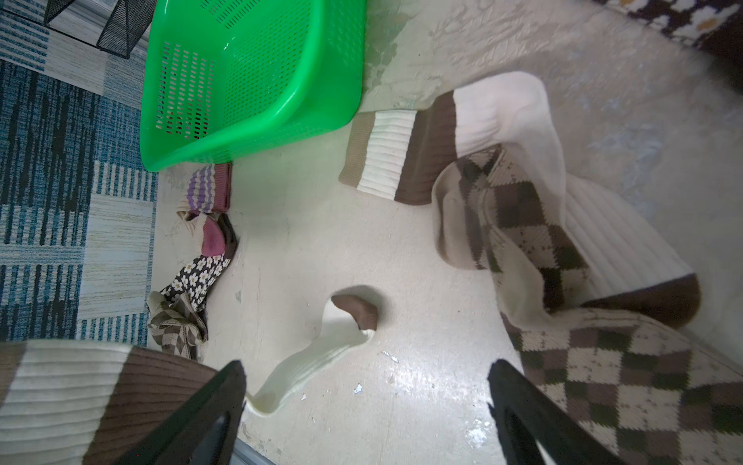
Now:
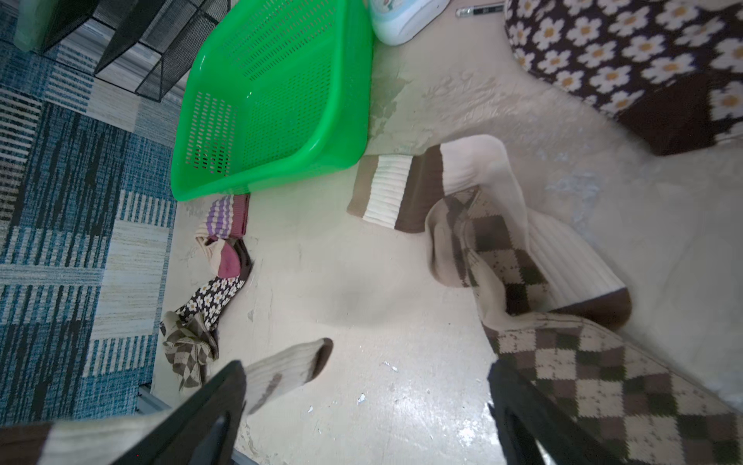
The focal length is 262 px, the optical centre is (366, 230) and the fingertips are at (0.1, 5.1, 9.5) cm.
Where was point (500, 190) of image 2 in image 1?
[531, 149]
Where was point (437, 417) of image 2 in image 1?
[442, 415]
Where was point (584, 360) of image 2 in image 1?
[633, 364]
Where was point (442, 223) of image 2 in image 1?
[453, 192]
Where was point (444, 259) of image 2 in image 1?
[455, 235]
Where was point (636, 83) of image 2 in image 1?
out of view
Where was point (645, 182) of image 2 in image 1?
[730, 135]
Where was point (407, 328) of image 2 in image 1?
[409, 315]
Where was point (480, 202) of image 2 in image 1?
[505, 164]
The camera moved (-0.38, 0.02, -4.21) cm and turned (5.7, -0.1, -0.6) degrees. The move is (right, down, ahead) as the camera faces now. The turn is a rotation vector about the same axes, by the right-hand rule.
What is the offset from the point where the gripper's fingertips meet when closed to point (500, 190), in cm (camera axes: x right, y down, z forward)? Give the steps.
Same point in image 1: (531, 149)
Lens distortion: small
Corrected for the turn = (531, 149) rotated by (-5.7, 0.1, 0.6) degrees = (528, 178)
Disparity in x = 528 - 500 = 28 px
Pixels from centre = 528 - 366 = 162 px
Depth = (focal length * move right - pixels from centre * move ahead) / disparity = (262 * (-0.38) - 162 * (-4.21)) / 28 = (-99.56 - (-682.02)) / 28 = 582.46 / 28 = 20.8 cm
Right of the camera ≈ 10.6 cm
Down from the camera ≈ -2.9 cm
Offset = (right, down, depth) - fingertips = (10.6, -2.9, 20.8) - (0.1, 5.1, 9.5) = (10.5, -8.0, 11.3) cm
Would closing now pinch that exact spot? no
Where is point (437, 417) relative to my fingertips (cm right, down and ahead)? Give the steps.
Same point in image 1: (442, 415)
Lens distortion: small
Corrected for the turn = (442, 415) rotated by (-5.7, 0.1, 0.6) degrees = (446, 458)
Disparity in y = 458 - 417 = 41 px
Pixels from centre = 458 - 230 = 228 px
Depth = (focal length * move down - pixels from centre * move ahead) / disparity = (262 * 0.02 - 228 * (-4.21)) / 41 = (5.24 - (-959.88)) / 41 = 965.12 / 41 = 23.5 cm
Right of the camera ≈ 6.3 cm
Down from the camera ≈ 15.7 cm
Offset = (right, down, depth) - fingertips = (6.3, 15.7, 23.5) - (0.1, 5.1, 9.5) = (6.2, 10.6, 14.0) cm
Would closing now pinch that exact spot? no
